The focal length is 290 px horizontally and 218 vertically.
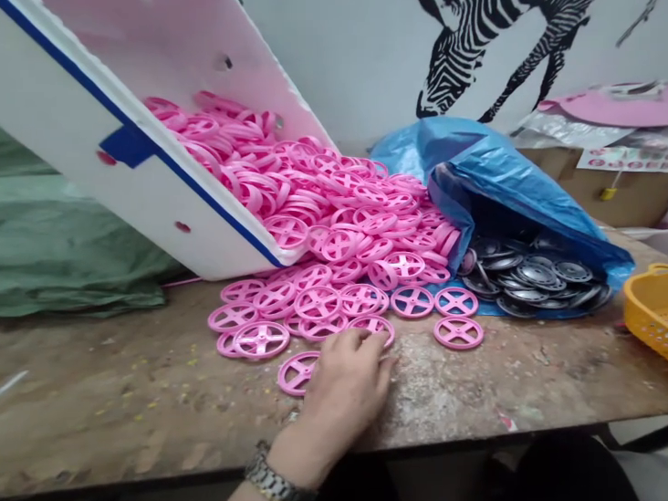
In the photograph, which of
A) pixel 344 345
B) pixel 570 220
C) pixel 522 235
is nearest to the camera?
pixel 344 345

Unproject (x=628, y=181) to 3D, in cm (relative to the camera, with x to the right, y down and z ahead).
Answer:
(96.4, -31.0, 79.5)

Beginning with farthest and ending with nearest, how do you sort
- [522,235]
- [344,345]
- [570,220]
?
[522,235]
[570,220]
[344,345]

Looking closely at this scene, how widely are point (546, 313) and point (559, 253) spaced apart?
14.4 cm

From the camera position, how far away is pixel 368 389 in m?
0.245

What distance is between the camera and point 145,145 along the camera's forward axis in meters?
0.386

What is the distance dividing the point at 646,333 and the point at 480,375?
0.217 metres

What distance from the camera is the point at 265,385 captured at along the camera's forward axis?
345 mm

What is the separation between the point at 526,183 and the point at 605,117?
73.1 cm

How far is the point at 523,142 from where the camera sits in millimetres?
1019

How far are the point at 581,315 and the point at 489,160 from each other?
34.8 centimetres

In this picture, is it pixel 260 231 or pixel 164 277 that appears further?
pixel 164 277

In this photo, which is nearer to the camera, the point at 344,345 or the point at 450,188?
the point at 344,345

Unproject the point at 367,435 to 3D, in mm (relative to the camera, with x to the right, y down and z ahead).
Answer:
(32, 236, 263)

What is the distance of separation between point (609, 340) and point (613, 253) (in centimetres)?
16.5

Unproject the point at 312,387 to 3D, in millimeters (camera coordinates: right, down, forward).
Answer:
(-18, 166, 263)

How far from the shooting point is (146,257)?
0.577 metres

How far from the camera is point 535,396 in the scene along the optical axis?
262 mm

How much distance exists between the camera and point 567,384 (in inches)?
10.46

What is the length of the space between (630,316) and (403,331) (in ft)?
0.980

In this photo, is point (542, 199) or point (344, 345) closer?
point (344, 345)

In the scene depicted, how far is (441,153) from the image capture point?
62.5 cm

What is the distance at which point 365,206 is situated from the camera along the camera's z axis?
0.540 metres
